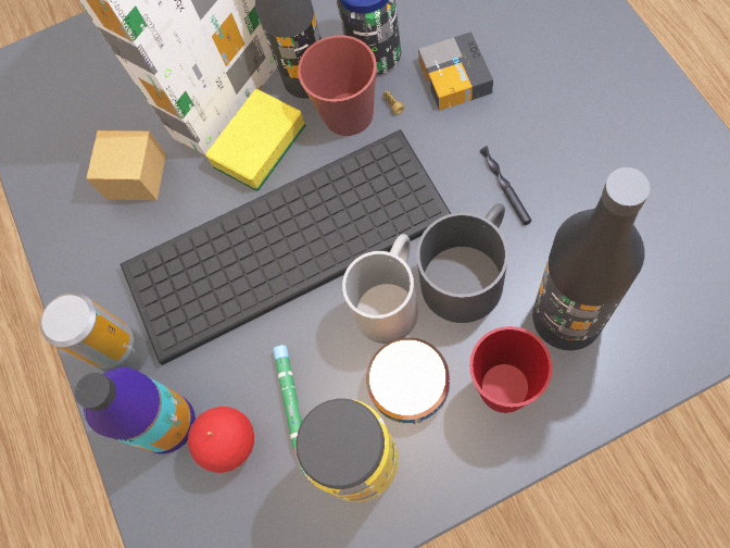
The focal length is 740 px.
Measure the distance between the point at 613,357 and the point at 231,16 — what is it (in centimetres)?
54.8

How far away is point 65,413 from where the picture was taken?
152.6 centimetres

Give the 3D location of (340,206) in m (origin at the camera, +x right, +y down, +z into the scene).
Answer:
(-0.027, -0.077, 0.844)

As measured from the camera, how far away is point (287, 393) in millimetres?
776

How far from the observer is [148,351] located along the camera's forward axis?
82.2 cm

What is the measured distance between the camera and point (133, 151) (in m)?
0.858

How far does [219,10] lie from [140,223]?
26.2cm

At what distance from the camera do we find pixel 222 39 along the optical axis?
81.8cm

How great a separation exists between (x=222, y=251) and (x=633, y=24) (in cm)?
57.6

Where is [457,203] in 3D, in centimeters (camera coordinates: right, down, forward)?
(10.7, -8.1, 84.6)

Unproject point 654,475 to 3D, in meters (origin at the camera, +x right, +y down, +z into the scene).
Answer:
(0.538, 0.375, 1.345)

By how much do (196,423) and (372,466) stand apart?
0.207 metres

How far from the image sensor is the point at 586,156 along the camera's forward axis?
849mm

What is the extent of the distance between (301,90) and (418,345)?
0.357m

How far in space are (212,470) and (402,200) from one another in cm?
35.1

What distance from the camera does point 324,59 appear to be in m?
0.857

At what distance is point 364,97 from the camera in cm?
82.0

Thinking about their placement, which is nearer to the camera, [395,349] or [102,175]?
[395,349]

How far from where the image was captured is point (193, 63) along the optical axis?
797mm
